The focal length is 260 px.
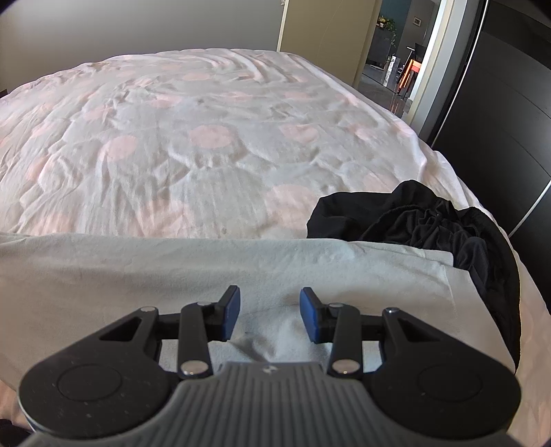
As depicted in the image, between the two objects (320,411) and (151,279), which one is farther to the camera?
(151,279)

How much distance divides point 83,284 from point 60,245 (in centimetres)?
7.1

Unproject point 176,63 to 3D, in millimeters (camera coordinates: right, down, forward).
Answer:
(-315, -561, 682)

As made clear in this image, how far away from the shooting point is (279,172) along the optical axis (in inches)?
13.33

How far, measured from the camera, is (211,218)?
0.27 m

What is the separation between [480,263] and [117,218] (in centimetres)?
37.5

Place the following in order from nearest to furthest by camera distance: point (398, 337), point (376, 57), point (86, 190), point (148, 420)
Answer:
1. point (148, 420)
2. point (398, 337)
3. point (86, 190)
4. point (376, 57)

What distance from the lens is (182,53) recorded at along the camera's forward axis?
80.8 centimetres

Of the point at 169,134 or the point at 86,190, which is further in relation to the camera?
the point at 169,134

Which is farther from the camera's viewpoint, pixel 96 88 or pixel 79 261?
pixel 96 88

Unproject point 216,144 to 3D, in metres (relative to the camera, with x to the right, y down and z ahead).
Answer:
(-0.082, -0.129, 0.361)

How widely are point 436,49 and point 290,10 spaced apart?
38.22 inches

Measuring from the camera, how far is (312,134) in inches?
16.76

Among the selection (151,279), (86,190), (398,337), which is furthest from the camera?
(86,190)

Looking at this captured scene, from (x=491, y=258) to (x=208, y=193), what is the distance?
397 millimetres

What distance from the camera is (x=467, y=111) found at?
1035 millimetres

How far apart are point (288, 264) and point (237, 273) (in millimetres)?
41

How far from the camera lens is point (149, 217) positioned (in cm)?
25.9

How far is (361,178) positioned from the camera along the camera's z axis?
361mm

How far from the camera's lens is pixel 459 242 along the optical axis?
0.21 meters

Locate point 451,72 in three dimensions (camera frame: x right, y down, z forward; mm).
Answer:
(1062, -944, 1026)

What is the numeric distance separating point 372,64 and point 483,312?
5012mm

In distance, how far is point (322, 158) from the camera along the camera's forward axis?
0.38m
